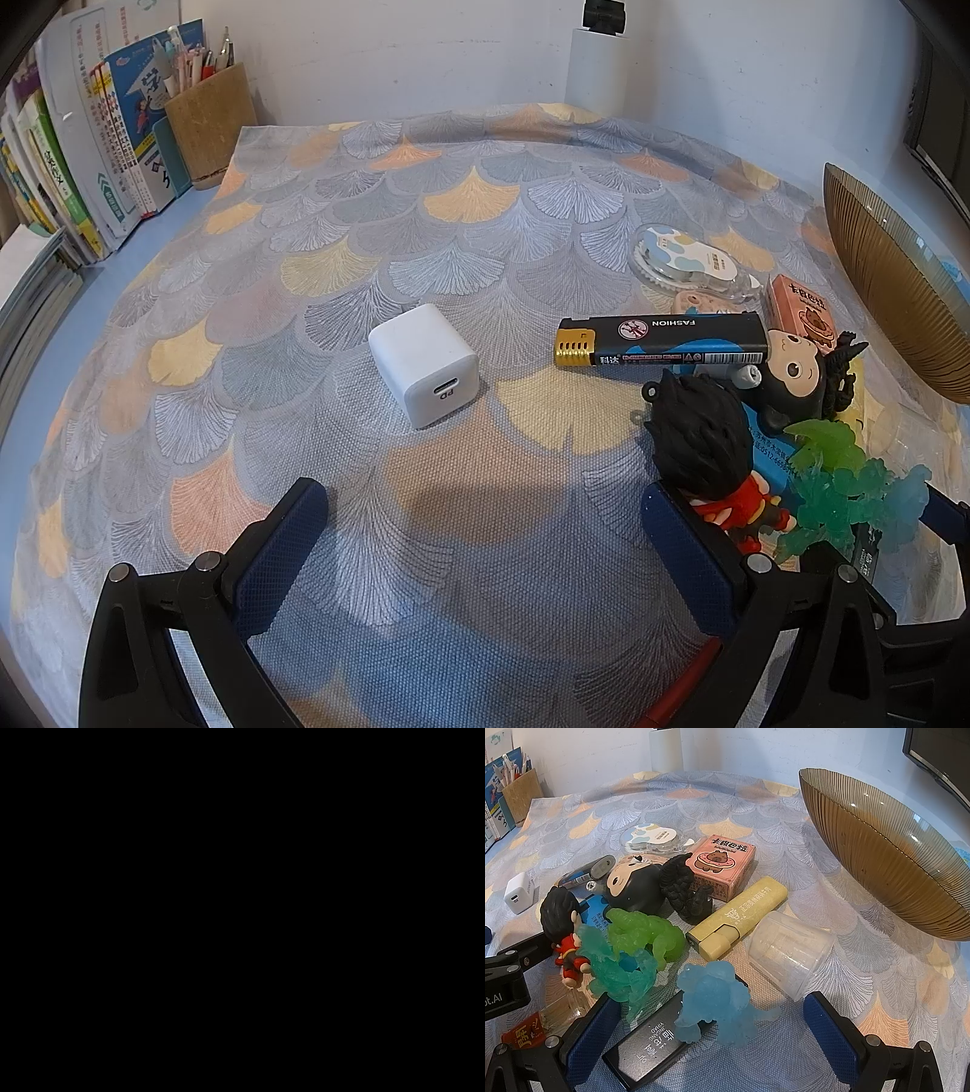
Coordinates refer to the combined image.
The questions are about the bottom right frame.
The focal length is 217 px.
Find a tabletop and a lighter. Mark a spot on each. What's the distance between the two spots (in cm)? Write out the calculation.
Tabletop: at (883, 981), depth ~ 11.3 cm
Lighter: at (738, 916), depth ~ 13.3 cm
Difference in the image plane ~ 11.4 cm
Depth difference = 13.3 - 11.3 = 2.0 cm
Distance = sqrt(difference in the image plane**2 + depth difference**2) = sqrt(11.4**2 + 2.0**2) = 11.6 cm
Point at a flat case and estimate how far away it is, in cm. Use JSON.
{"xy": [647, 1048], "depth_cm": 8.7}
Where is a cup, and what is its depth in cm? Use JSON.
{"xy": [790, 952], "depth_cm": 13.0}
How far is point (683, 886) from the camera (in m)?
0.13
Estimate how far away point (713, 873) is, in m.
0.14
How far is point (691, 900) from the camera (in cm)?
12.9
